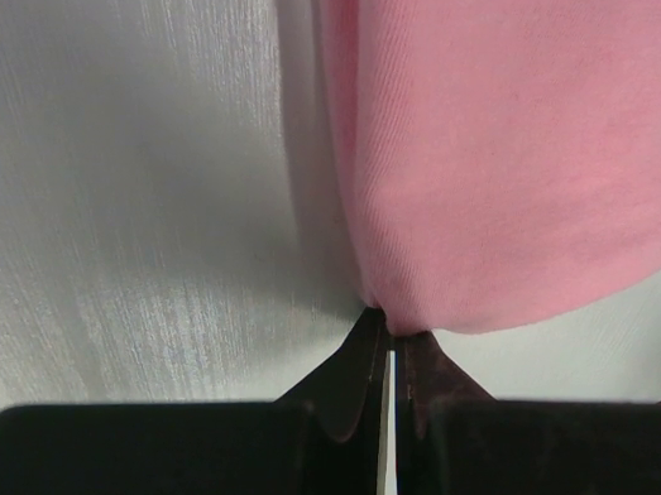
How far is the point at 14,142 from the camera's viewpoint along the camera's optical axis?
0.274 ft

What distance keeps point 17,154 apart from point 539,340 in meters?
0.182

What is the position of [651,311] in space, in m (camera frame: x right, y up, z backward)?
(0.152, -0.030, -0.241)

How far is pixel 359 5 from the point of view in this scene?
8.5cm

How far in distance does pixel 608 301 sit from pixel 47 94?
0.206 metres

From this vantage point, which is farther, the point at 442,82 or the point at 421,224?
the point at 421,224

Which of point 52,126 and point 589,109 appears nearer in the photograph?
point 52,126

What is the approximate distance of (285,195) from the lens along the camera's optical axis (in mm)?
109

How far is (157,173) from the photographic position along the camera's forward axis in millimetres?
96

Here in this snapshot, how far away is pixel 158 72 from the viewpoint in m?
0.085

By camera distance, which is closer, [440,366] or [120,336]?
[440,366]

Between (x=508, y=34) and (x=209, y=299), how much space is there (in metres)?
0.079

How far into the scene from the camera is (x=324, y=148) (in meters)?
0.105

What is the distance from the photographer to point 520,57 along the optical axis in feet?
0.316

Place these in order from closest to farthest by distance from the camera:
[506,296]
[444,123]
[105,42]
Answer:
[105,42], [444,123], [506,296]

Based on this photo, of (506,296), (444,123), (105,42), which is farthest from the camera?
(506,296)

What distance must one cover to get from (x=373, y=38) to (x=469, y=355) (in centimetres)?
13.1

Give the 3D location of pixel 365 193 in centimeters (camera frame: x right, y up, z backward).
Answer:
(0.7, 1.1, -10.7)

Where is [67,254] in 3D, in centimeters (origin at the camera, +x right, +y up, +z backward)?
(-4.4, -0.1, -9.9)

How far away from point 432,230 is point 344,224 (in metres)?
0.019

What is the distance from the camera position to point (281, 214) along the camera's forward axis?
112 mm

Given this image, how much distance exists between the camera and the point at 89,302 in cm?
10.7

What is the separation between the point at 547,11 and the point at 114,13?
0.070m
